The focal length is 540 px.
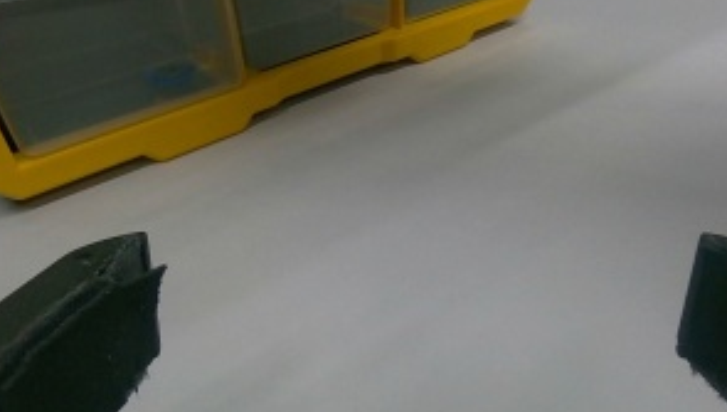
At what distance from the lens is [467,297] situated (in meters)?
0.20

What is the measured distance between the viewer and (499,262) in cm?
21.5

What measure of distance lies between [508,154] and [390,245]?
95 millimetres

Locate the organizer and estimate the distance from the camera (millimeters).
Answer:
(154, 144), 277 millimeters

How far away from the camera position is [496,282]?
0.21 meters

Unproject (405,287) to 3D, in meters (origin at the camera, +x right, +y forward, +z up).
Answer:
(0.016, 0.206, -0.032)

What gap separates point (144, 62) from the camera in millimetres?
267

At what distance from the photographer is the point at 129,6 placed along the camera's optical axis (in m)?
0.25

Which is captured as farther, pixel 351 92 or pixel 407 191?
pixel 351 92

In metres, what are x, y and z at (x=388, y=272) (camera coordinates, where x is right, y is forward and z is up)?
(0.010, 0.213, -0.027)

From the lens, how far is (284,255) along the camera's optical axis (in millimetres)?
223

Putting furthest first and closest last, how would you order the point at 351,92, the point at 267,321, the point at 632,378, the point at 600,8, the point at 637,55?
the point at 600,8 → the point at 637,55 → the point at 351,92 → the point at 267,321 → the point at 632,378

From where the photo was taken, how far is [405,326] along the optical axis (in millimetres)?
191

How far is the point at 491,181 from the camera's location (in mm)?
261

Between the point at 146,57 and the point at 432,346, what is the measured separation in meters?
0.20

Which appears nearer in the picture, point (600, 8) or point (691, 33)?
point (691, 33)

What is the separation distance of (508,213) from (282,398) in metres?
0.13

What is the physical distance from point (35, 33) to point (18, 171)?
6.1 centimetres
